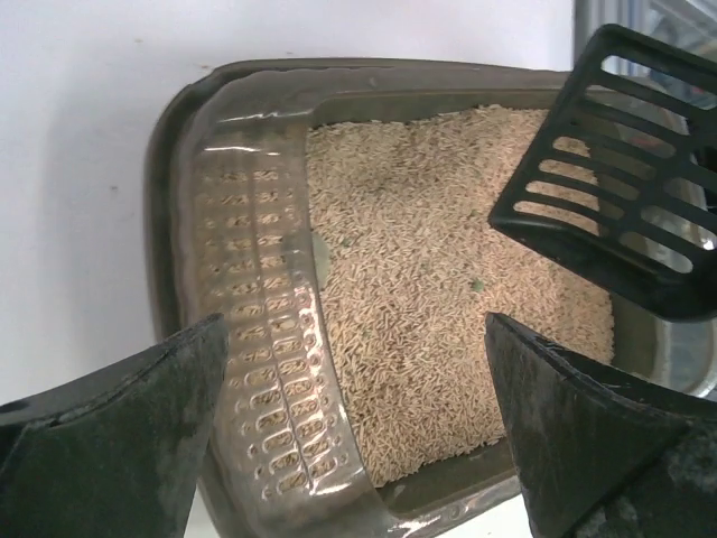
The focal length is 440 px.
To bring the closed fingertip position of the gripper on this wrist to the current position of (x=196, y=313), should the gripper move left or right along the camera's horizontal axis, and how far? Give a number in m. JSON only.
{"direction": "left", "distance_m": 0.067}

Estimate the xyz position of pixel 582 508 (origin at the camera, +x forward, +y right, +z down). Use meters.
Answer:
(0.085, 0.043, 0.047)

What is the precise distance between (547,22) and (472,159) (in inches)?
7.37

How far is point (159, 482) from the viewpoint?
0.326 feet

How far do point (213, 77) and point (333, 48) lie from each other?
13.0 centimetres

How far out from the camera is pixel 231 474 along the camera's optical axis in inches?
7.31

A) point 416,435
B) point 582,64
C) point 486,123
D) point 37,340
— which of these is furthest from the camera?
point 486,123

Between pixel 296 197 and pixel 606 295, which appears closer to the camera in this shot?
pixel 296 197

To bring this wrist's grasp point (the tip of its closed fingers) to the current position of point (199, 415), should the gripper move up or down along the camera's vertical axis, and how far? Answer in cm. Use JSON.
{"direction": "down", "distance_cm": 2.3}

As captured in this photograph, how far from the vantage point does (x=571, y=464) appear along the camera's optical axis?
0.089m

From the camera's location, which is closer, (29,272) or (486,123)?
(29,272)

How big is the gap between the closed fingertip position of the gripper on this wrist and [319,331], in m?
0.063

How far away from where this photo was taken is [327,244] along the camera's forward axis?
10.86 inches

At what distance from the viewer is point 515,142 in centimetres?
33.9

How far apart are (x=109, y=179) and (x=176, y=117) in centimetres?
7.2

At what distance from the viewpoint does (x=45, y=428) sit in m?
0.064

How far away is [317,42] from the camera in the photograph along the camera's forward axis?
29.5 cm

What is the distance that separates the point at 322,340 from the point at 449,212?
0.510ft

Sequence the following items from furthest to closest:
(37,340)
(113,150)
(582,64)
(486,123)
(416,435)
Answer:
(486,123) → (416,435) → (113,150) → (37,340) → (582,64)

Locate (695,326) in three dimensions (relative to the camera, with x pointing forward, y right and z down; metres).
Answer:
(0.308, 0.238, 0.041)

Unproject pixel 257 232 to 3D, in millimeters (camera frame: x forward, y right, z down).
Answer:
(194, -46, -17)

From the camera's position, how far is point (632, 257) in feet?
0.670

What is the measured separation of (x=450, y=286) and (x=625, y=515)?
0.242m

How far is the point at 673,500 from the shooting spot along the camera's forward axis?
0.063 meters

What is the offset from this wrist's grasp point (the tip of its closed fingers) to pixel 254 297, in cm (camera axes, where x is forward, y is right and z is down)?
(4.3, -4.5, -0.6)

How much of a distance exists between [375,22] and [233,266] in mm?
230

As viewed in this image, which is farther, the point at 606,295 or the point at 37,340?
the point at 606,295
